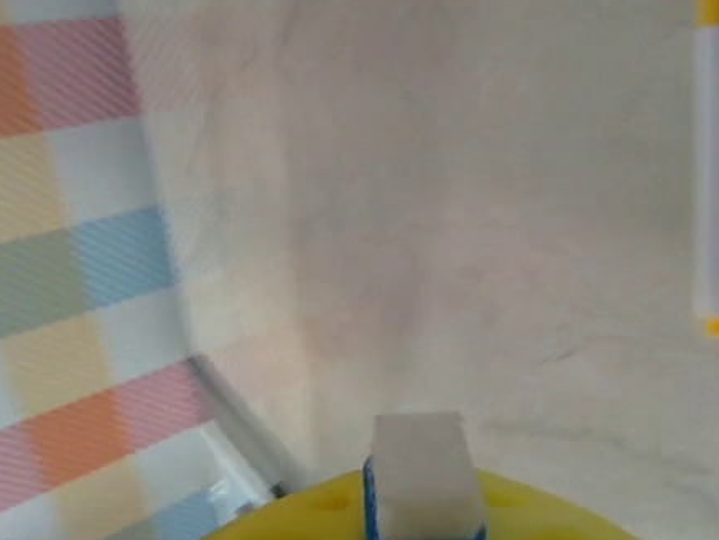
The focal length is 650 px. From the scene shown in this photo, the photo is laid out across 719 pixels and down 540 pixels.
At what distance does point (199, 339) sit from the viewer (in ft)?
2.055

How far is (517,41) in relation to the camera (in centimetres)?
18.4

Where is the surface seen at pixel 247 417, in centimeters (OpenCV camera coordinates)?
(-9.5, 12.6, 56.4)

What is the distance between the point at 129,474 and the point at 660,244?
26.32 inches

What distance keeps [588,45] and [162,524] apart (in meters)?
0.735

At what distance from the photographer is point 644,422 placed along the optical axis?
0.187 metres

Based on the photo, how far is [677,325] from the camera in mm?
167

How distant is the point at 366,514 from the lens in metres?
0.069

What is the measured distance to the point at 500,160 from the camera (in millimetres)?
206

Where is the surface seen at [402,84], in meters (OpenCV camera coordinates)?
(0.016, -0.069, 0.238)

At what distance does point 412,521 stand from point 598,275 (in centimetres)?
14.0

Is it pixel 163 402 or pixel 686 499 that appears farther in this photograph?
pixel 163 402

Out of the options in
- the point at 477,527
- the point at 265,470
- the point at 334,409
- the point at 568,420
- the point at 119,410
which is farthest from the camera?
the point at 119,410

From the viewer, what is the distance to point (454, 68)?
211 millimetres

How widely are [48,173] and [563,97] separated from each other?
509mm

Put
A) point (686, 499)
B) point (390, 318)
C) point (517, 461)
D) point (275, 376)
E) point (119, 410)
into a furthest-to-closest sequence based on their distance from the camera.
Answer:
point (119, 410)
point (275, 376)
point (390, 318)
point (517, 461)
point (686, 499)

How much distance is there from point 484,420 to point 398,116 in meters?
0.125

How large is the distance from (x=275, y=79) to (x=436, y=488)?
288mm

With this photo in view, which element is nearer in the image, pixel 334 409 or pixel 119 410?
pixel 334 409

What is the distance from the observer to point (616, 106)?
16.3 centimetres

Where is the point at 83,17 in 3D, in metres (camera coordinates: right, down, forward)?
(-0.228, -0.209, 0.544)

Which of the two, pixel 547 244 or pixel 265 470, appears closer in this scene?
pixel 547 244

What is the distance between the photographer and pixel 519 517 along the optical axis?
73 millimetres
